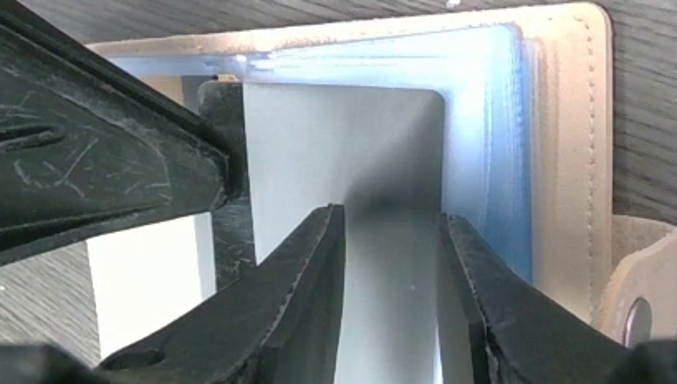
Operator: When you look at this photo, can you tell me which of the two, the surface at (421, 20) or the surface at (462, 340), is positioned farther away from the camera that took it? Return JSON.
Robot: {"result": "surface at (421, 20)"}
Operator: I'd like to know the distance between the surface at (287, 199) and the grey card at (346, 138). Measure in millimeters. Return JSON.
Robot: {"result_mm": 21}
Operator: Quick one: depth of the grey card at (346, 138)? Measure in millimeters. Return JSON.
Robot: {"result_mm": 156}
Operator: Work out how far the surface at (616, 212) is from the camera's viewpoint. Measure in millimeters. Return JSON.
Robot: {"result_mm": 136}
